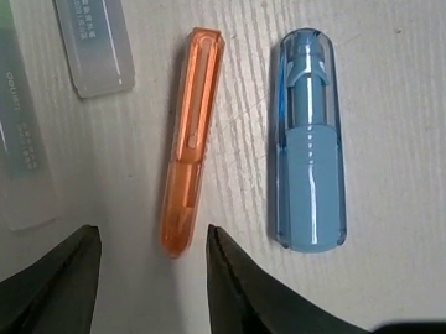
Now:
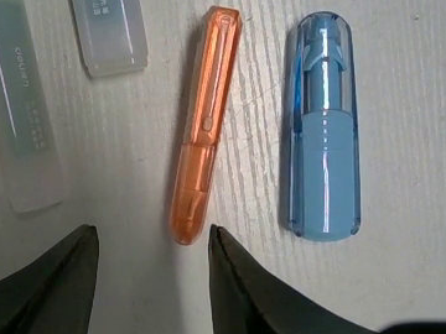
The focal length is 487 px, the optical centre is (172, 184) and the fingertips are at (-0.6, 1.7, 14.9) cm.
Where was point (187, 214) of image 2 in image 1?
[176, 229]
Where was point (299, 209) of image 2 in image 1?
[285, 222]
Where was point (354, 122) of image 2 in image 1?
[338, 136]
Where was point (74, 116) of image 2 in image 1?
[66, 136]
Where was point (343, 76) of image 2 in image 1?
[327, 90]
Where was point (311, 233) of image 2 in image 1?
[299, 244]
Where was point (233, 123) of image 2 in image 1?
[220, 138]
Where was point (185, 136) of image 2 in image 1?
[172, 153]
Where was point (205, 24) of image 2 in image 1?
[187, 45]
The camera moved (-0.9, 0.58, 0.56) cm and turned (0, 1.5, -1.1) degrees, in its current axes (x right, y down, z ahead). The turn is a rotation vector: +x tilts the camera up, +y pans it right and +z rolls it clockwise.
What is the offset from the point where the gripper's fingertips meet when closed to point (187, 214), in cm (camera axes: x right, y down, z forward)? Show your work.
Match in image 1: (176, 229)
Lens distortion: small
Corrected for the turn = (176, 229) rotated by (0, -1.5, 1.1) degrees = (162, 229)
Disparity in x = 162 - 187 = -25 px
Pixels from centre = 162 - 172 = -10 px
Depth = (focal length · move right - pixels from centre · move ahead) / disparity = (487 · (-0.9) - (-10) · 0.56) / (-25) = (-438.3 - (-5.6)) / (-25) = -432.7 / (-25) = 17.3 cm
Right of the camera = (x - centre x) · depth / focal length = (187 - 172) · 17.3 / 487 = 0.5 cm
Down from the camera = (y - centre y) · depth / focal length = (214 - 184) · 17.3 / 487 = 1.1 cm
Offset = (right, down, depth) - fingertips = (0.5, 1.1, 17.3) - (-0.6, 1.7, 14.9) = (1.1, -0.6, 2.4) cm
Between the fingers? no
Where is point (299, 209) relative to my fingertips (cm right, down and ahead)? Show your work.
Match in image 1: (285, 222)
Lens distortion: small
Corrected for the turn = (285, 222) rotated by (0, -1.5, 1.1) degrees = (271, 224)
Disparity in x = 271 - 299 = -28 px
Pixels from centre = 271 - 172 = 99 px
Depth = (focal length · move right - pixels from centre · move ahead) / disparity = (487 · (-0.9) - 99 · 0.56) / (-28) = (-438.3 - 55.44) / (-28) = -493.74 / (-28) = 17.6 cm
Right of the camera = (x - centre x) · depth / focal length = (299 - 172) · 17.6 / 487 = 4.6 cm
Down from the camera = (y - centre y) · depth / focal length = (209 - 184) · 17.6 / 487 = 0.9 cm
Offset = (right, down, depth) - fingertips = (4.6, 0.9, 17.6) - (-0.6, 1.7, 14.9) = (5.2, -0.8, 2.7) cm
Between the fingers? no
